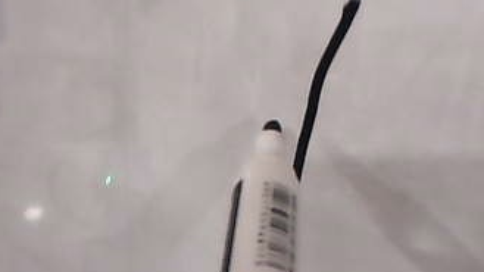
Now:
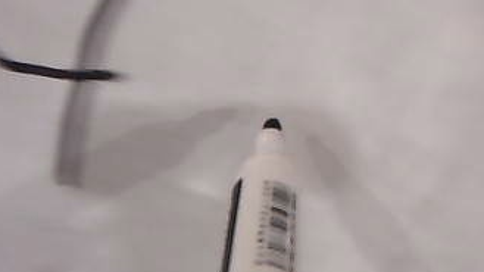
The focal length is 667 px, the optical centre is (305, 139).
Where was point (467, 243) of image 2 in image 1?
out of view
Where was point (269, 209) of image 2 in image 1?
moved
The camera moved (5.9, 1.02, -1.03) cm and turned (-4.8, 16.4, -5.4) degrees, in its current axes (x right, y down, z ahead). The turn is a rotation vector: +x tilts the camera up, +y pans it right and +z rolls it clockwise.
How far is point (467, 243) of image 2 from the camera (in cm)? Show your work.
Same point in image 1: out of view, so can't triangulate
Estimated depth ≈ 19.3 cm
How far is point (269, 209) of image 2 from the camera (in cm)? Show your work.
Same point in image 1: it moved, so can't triangulate
Estimated depth ≈ 12.8 cm
